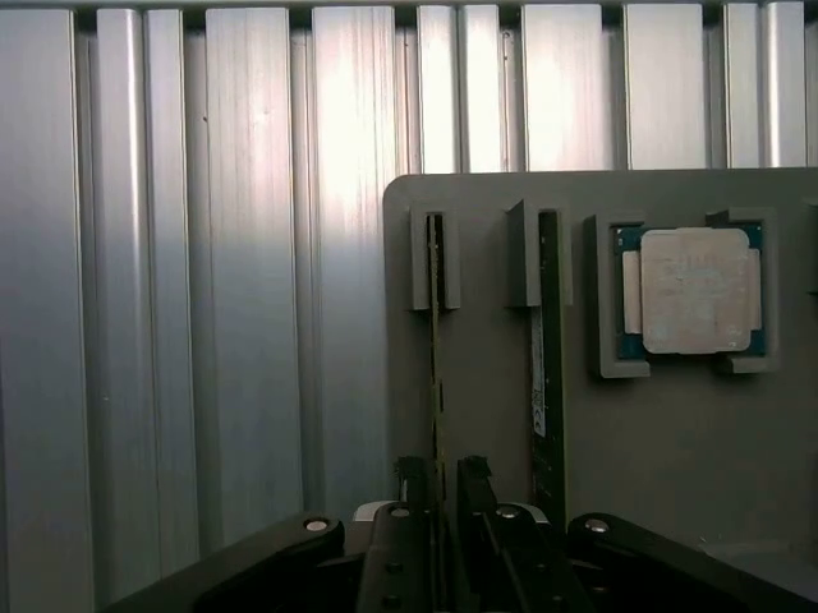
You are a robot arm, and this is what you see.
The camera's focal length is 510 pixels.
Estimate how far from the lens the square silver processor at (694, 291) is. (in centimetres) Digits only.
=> 17.1
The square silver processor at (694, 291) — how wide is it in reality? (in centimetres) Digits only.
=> 4.0
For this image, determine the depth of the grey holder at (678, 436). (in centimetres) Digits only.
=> 18.4
